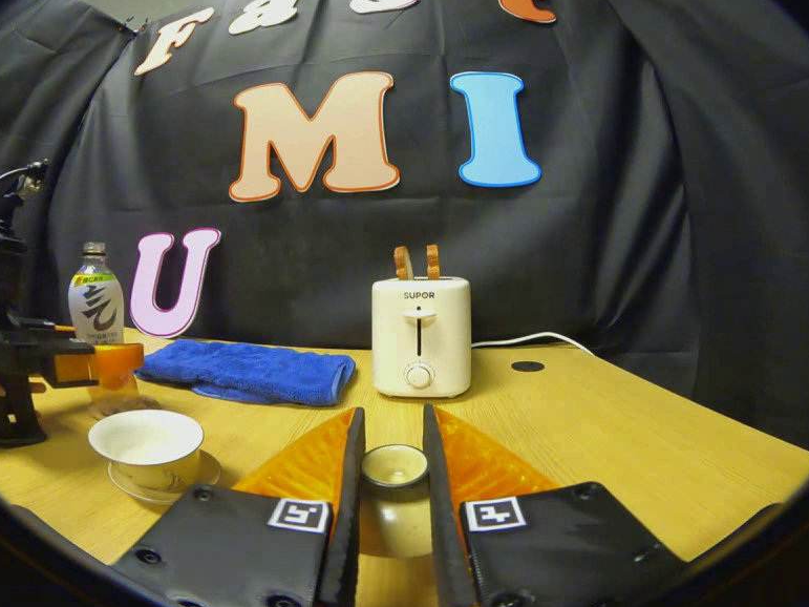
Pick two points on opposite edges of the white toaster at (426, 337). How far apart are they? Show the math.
Actual size ≈ 12.7 cm
Edge pixels: (373, 337), (470, 337)
Size in pixels = 470 - 373 = 97 px
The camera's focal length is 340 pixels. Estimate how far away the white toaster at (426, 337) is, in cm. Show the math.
Depth = focal length · actual size / size in pixels = 340 · 12.7 / 97 = 44.5 cm
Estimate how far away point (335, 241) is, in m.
0.725
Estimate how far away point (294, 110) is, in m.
0.687
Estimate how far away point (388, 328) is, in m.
0.425
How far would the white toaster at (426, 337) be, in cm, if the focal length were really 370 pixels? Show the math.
Depth = focal length · actual size / size in pixels = 370 · 12.7 / 97 = 48.4 cm
